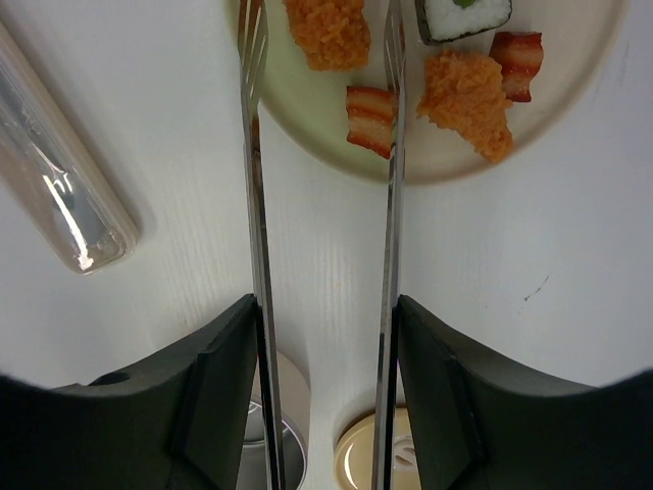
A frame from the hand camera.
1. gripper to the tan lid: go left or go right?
right
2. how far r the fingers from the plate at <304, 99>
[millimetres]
136 millimetres
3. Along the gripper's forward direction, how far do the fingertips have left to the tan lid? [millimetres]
8 millimetres
